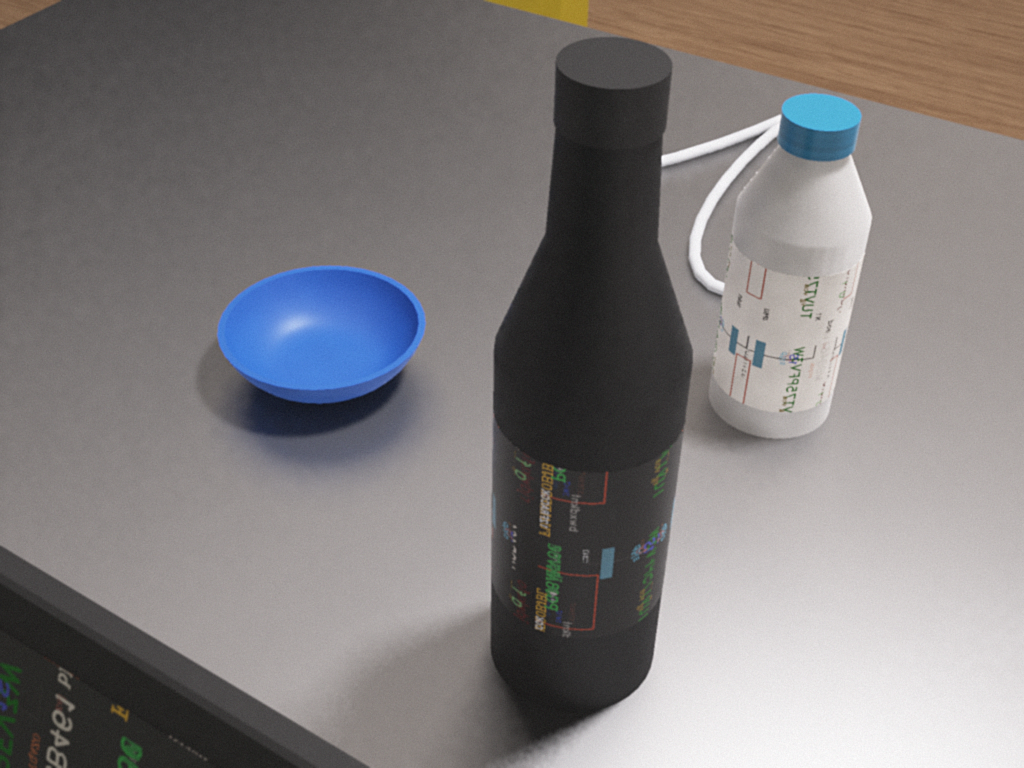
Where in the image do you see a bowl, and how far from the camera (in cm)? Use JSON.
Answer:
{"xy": [321, 332], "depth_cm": 62.4}

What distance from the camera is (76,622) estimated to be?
217 millimetres

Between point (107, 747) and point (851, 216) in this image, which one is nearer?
point (107, 747)

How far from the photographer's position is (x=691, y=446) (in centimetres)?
57.2

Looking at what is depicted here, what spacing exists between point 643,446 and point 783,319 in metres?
0.17

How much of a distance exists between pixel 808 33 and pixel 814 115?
6.637ft

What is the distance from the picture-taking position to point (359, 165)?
75.1cm

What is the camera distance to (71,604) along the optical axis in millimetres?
221

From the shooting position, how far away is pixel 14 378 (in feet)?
1.97

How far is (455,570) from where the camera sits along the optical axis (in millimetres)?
514

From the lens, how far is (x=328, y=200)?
0.72 meters

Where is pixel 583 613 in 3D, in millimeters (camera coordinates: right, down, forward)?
(23, 74, 431)

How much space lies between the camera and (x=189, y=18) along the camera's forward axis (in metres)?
0.90

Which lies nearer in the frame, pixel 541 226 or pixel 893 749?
pixel 893 749

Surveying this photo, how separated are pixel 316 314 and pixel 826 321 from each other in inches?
9.34

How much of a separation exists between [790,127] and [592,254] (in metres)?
0.18

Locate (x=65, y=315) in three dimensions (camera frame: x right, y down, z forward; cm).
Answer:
(-21.4, -3.3, 63.7)
